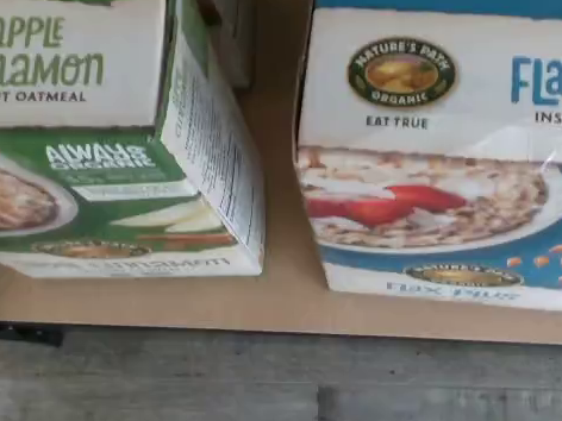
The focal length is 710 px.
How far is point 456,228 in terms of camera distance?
9.59 inches

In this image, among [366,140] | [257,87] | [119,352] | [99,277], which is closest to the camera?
[366,140]

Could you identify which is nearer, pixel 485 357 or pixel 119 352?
pixel 485 357

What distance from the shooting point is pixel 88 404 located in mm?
467

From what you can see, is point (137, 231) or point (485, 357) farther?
point (485, 357)

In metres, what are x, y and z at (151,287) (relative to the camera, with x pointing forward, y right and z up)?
(0.398, -0.070, -0.042)

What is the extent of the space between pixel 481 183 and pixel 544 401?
11.04 inches

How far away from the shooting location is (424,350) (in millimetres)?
446

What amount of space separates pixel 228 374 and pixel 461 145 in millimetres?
309

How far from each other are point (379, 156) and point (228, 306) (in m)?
0.218

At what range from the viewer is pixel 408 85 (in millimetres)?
193

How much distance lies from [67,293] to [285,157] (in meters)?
0.141

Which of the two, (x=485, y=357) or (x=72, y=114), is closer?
(x=72, y=114)

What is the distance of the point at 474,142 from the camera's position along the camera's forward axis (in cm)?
18.7

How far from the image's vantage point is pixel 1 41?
0.214m

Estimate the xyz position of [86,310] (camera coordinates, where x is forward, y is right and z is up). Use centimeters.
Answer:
(40.1, -10.6, -5.5)

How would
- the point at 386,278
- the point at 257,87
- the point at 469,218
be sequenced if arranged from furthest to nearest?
the point at 257,87 > the point at 386,278 > the point at 469,218

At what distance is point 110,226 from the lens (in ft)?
0.918

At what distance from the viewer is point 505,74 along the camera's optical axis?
0.626ft

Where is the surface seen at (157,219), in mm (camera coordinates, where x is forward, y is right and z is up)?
(272, -46, -3)

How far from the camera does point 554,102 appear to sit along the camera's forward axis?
18.7cm

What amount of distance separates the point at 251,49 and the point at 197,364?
0.200 metres

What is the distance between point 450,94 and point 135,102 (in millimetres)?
86
